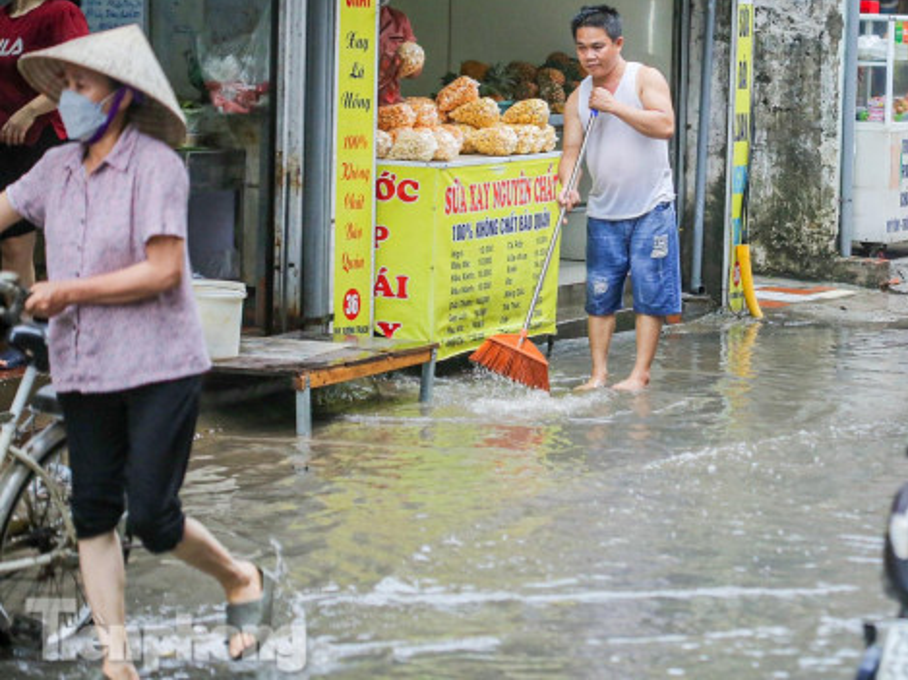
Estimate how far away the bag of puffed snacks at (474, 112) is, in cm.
1961.0
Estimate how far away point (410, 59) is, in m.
19.536
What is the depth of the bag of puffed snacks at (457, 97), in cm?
1992.2
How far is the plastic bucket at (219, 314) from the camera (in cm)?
1564.4
